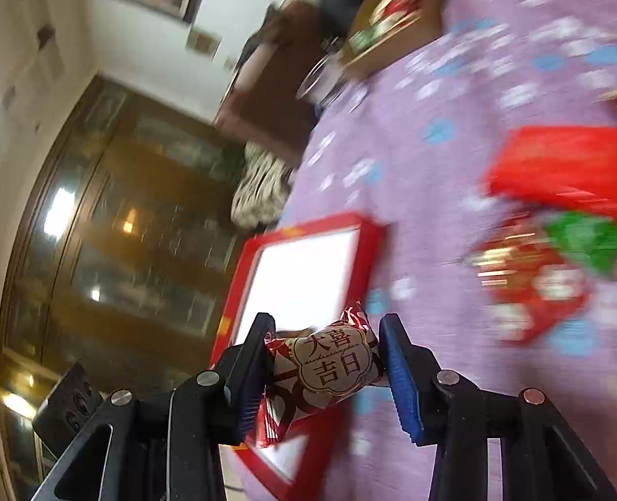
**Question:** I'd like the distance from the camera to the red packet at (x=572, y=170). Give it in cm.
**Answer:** ~10.1 cm

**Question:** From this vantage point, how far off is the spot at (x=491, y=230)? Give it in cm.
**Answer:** ~16.0 cm

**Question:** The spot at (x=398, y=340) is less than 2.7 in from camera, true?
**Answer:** no

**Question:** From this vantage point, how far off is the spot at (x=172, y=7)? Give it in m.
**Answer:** ~1.561 m

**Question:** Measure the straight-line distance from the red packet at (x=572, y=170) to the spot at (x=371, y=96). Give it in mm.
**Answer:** ~320 mm

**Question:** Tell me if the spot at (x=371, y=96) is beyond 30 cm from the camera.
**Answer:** yes

